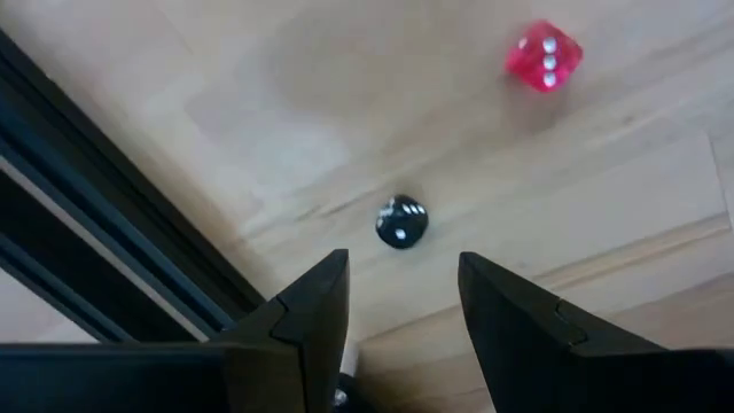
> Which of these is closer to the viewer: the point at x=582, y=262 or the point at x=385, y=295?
the point at x=582, y=262
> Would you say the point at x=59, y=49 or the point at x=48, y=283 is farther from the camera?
the point at x=48, y=283
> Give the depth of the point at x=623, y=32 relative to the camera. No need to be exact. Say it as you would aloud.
ninety-nine millimetres
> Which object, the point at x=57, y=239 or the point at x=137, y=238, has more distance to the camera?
the point at x=57, y=239
